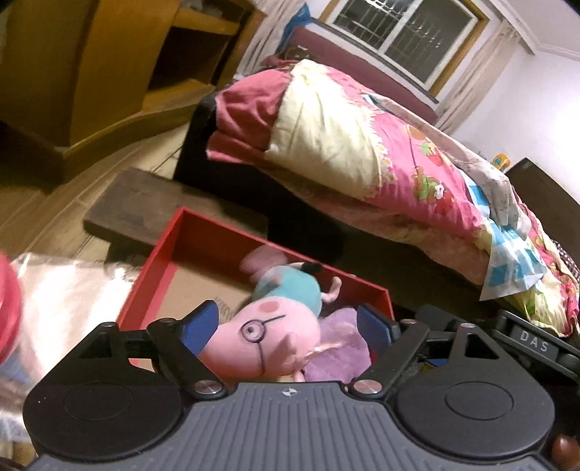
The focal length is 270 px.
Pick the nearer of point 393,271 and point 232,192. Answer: Point 232,192 is in front.
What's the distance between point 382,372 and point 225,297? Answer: That's roughly 0.259 m.
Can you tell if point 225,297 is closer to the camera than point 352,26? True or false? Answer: True.
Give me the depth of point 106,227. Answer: Point 106,227 sits about 0.289 m away.
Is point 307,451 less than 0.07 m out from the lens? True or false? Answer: True.
